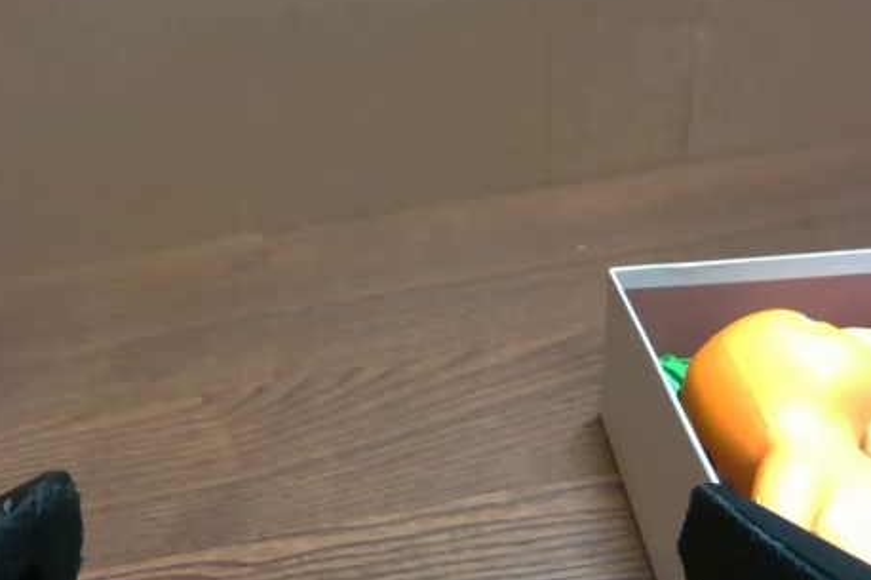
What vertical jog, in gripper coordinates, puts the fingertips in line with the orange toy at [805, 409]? down by 6.3 centimeters
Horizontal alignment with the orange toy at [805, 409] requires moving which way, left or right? right
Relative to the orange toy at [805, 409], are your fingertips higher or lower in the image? lower
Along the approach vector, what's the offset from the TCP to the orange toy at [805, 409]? about 10.5 centimeters
